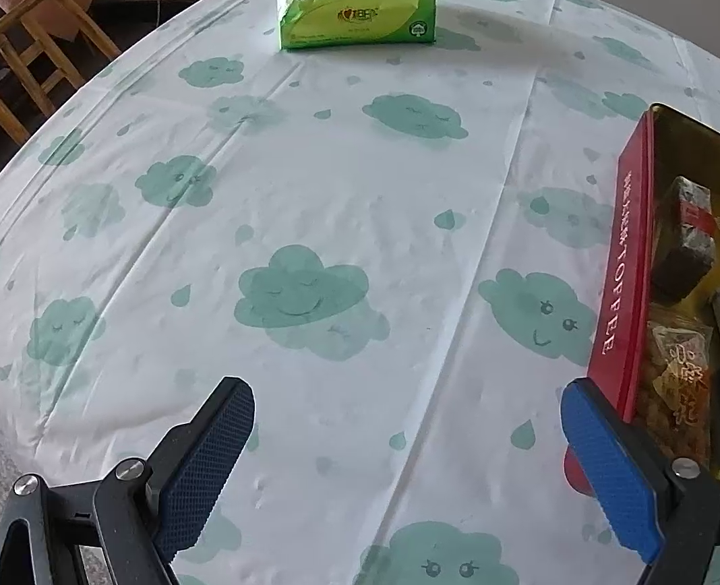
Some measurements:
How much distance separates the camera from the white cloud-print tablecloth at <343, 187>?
23.5 cm

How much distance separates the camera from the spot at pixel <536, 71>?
28.7 cm

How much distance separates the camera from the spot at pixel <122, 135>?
27.7 cm

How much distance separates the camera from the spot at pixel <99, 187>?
25.2 cm

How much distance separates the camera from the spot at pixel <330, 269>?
21.1 cm

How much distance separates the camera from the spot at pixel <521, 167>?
23.7 cm

